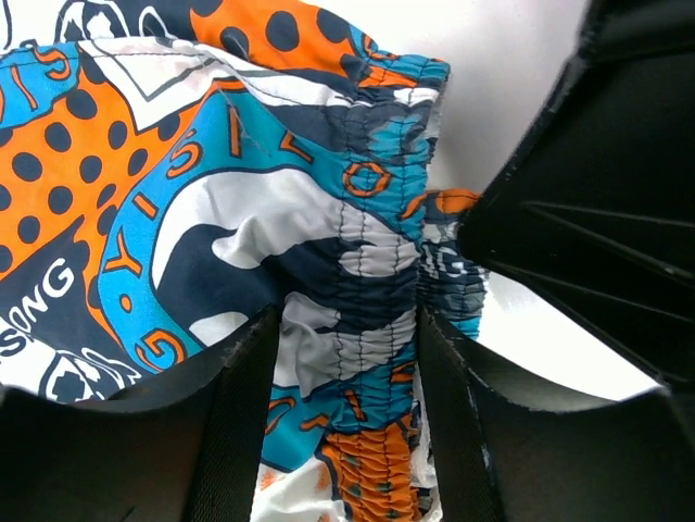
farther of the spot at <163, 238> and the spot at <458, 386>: the spot at <163, 238>
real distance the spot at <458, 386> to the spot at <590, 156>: 0.053 m
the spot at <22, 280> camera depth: 0.169 m
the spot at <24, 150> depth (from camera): 0.170 m
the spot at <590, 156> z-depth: 0.078 m
